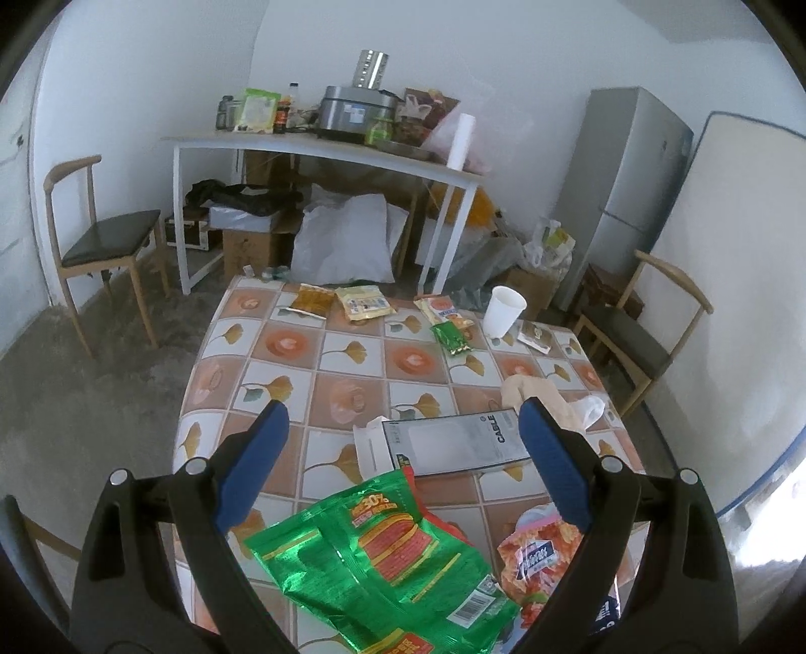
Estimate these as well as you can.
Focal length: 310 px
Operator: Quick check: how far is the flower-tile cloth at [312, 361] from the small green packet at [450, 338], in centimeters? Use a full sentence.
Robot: Taking depth into account, the flower-tile cloth at [312, 361] and the small green packet at [450, 338] are 23.3 centimeters apart.
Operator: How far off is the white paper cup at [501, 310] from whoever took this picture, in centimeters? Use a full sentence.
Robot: The white paper cup at [501, 310] lies at roughly 55.9 centimeters from the camera.
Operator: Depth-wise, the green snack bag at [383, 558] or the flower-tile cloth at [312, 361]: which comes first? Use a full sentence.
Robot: Of the flower-tile cloth at [312, 361] and the green snack bag at [383, 558], the one nearer the lens is the green snack bag.
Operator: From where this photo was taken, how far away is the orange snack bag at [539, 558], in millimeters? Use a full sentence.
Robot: The distance between the lens and the orange snack bag at [539, 558] is 193 millimeters.
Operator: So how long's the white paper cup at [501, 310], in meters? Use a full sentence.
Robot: The length of the white paper cup at [501, 310] is about 0.104 meters.
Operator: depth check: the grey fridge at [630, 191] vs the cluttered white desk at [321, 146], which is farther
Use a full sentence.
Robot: Of the grey fridge at [630, 191] and the cluttered white desk at [321, 146], the more distant from the viewpoint is the grey fridge.
